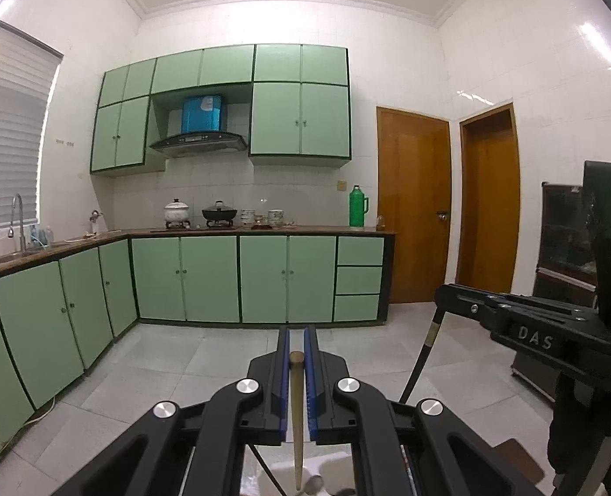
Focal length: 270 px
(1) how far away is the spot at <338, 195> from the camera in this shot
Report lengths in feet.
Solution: About 8.2 feet.
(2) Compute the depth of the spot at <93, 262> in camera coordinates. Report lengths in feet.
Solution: About 4.4 feet.
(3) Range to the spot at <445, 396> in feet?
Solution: About 3.9 feet.
